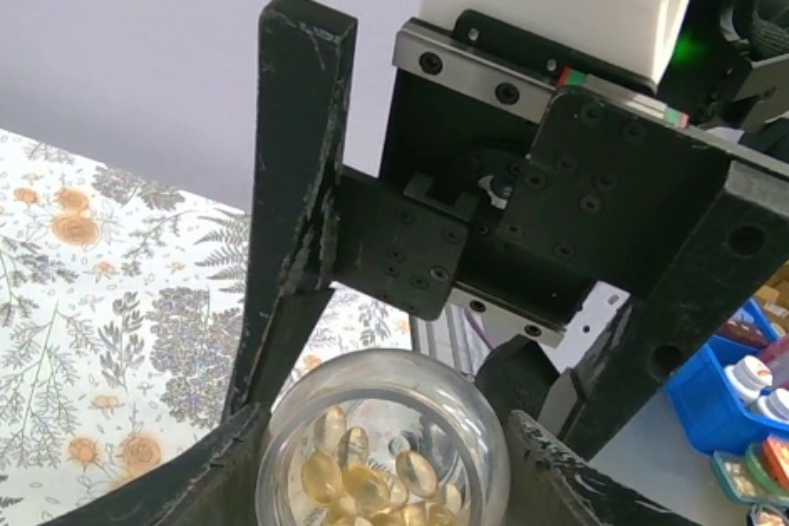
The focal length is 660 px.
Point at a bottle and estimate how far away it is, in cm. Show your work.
Pixel: (747, 377)
Edge pixels: (733, 390), (765, 365)
Span in pixels = √((765 - 733)² + (390 - 365)²) = 41 px
Actual span ≈ 4.9 cm
Distance from the camera = focal length × actual span / span in pixels = 660 × 4.9 / 41 = 78.9 cm
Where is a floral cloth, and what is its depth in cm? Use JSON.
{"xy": [47, 297], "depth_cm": 53.2}
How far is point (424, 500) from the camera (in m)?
0.13
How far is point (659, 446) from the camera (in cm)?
77.8
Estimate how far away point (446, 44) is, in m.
0.15
